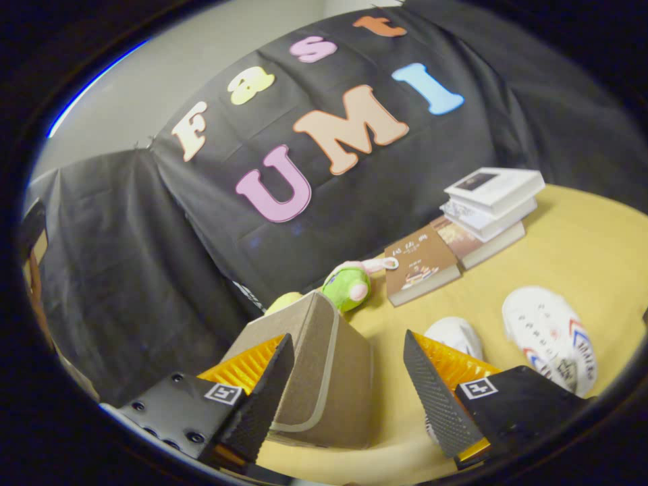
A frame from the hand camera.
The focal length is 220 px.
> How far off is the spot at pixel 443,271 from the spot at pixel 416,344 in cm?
35.1
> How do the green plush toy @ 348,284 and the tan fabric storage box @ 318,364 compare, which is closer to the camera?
tan fabric storage box
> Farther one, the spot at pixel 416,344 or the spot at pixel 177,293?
spot at pixel 177,293
